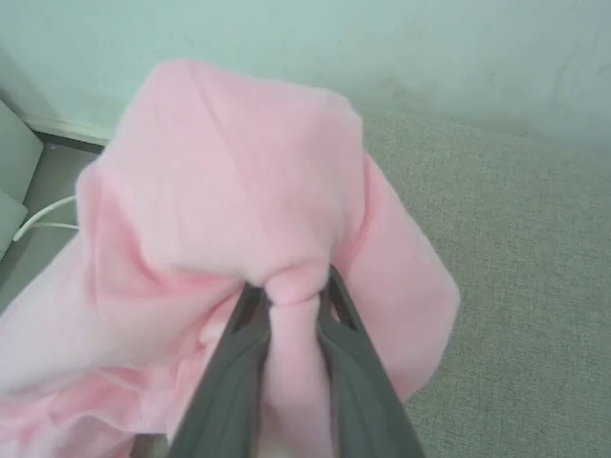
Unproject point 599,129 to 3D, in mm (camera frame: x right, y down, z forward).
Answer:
(296, -101, 375)

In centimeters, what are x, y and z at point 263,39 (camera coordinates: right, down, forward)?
(-4.7, -21.4, 42.8)

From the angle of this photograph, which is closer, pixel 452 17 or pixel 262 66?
pixel 452 17

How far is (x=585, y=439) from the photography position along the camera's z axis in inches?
7.82

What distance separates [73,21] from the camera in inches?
19.92

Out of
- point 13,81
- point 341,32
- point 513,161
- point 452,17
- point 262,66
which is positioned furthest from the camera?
point 13,81

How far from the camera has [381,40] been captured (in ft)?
1.23

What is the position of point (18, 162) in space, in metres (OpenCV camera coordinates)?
(-0.510, -0.118, 0.670)

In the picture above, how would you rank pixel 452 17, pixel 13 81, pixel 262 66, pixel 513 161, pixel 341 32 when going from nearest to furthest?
pixel 513 161 → pixel 452 17 → pixel 341 32 → pixel 262 66 → pixel 13 81

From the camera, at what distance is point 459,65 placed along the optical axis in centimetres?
37.0

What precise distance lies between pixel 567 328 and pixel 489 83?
256mm

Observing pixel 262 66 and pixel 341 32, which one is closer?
pixel 341 32

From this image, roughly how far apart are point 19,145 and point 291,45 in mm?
564

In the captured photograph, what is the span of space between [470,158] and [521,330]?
0.12 m

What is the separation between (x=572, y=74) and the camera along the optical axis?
337mm

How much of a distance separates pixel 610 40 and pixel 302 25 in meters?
0.28

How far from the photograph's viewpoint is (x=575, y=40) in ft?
1.02

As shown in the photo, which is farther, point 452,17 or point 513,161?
point 452,17

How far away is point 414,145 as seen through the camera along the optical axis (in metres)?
0.28

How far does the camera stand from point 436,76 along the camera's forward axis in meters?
0.39

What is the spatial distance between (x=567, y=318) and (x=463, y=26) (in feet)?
0.85

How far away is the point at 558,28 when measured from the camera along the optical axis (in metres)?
0.31

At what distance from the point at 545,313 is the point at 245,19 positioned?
39.4 centimetres
